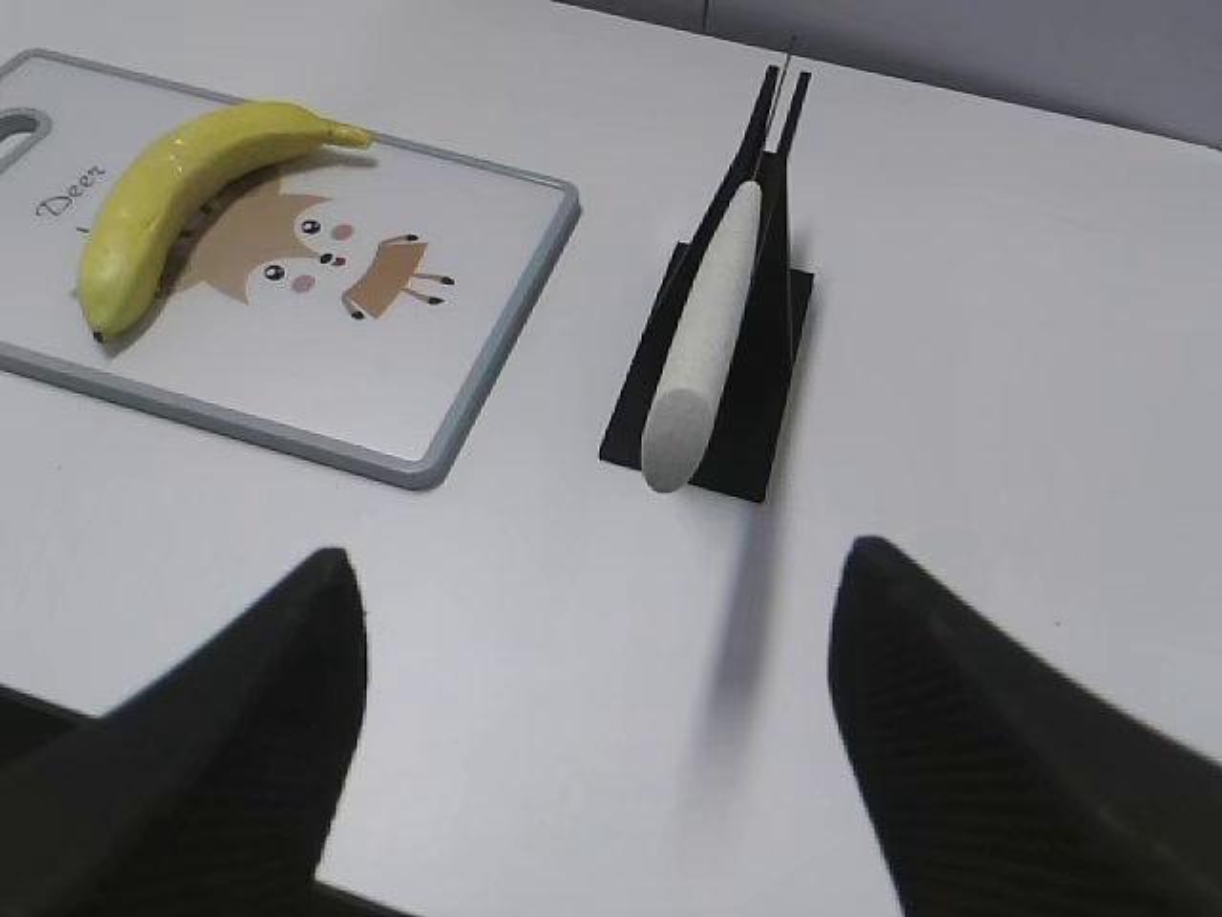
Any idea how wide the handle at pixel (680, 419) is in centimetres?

1.8 cm.

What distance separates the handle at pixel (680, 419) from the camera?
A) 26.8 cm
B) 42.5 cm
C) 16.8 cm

A

